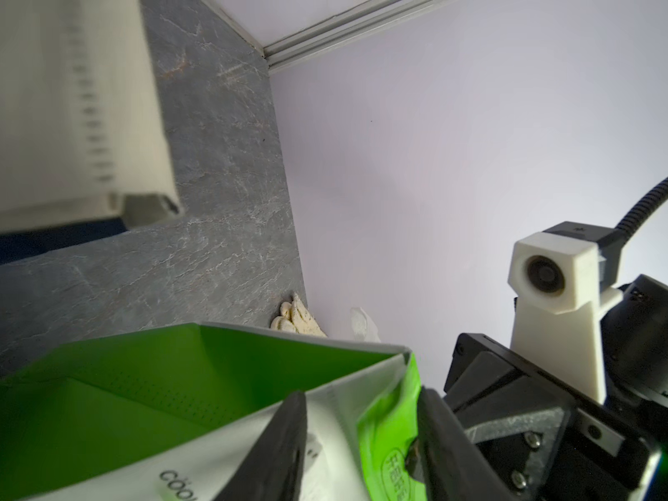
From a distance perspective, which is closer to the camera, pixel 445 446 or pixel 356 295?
pixel 445 446

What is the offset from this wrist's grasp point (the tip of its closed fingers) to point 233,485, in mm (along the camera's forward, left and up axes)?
(-41, 27, 8)

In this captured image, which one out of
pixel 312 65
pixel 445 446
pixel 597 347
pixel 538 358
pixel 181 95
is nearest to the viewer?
pixel 445 446

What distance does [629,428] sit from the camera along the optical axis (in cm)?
10.5

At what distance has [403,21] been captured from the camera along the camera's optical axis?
53.8 centimetres

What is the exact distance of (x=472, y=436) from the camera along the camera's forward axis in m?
0.10

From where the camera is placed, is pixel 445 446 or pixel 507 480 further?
pixel 507 480

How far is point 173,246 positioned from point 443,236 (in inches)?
18.56

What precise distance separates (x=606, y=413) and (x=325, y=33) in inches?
26.86

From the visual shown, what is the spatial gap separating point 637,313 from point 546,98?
0.49 m

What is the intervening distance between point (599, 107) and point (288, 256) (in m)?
0.62

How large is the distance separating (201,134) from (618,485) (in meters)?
0.49

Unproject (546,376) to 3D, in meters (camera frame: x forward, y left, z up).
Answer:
(0.133, -0.107, -0.059)

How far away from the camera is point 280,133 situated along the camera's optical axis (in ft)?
2.15

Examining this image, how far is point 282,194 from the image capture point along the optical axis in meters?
0.57

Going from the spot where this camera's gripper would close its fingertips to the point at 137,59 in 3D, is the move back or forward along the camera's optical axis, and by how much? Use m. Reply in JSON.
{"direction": "back", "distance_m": 0.044}

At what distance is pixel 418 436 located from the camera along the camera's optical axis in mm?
92

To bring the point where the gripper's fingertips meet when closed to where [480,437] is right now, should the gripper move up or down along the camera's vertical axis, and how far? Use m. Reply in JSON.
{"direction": "down", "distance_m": 0.019}

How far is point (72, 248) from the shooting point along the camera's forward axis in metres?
0.26

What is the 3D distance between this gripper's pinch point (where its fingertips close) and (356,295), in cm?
56.0

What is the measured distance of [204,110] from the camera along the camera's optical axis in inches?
16.56

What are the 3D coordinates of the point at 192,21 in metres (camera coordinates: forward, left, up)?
(0.423, 0.204, 0.312)

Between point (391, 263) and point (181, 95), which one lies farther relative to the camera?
point (391, 263)

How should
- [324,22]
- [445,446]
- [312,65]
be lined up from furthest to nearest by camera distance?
[312,65] > [324,22] > [445,446]

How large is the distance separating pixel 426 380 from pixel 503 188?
0.42 metres

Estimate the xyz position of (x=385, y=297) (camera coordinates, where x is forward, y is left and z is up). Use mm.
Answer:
(629, -118, -98)

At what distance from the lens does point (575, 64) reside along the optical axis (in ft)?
1.49
